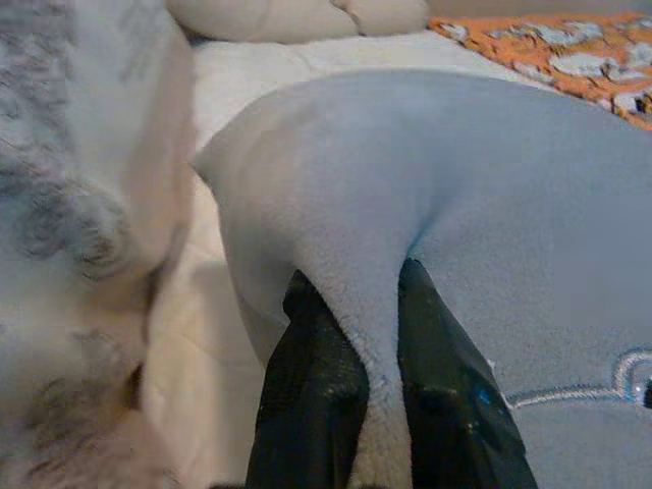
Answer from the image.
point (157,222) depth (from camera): 41 centimeters
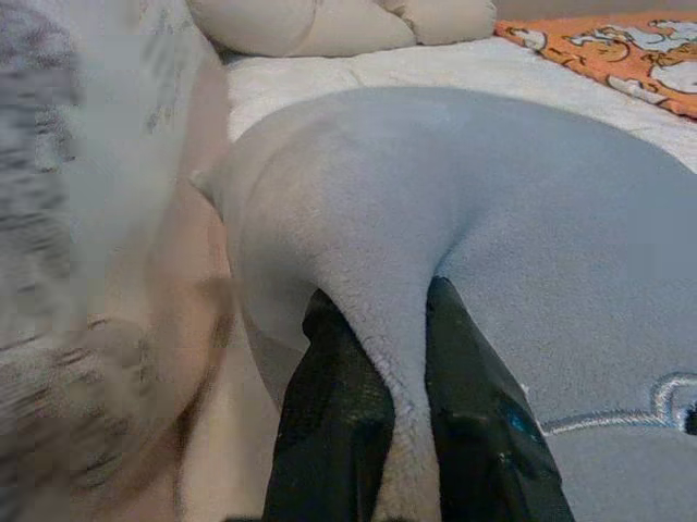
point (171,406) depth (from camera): 27 centimeters
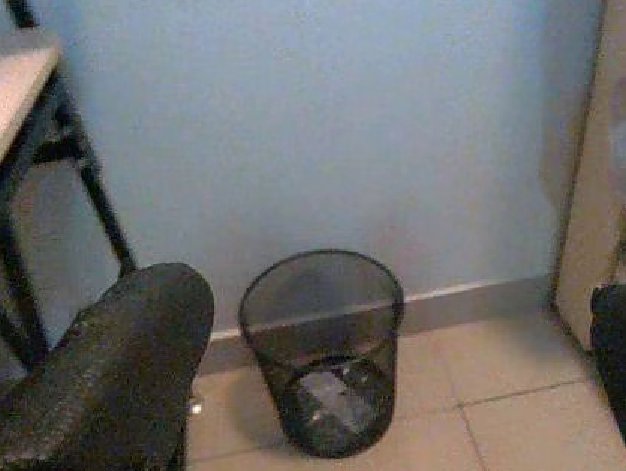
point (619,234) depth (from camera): 85 centimeters
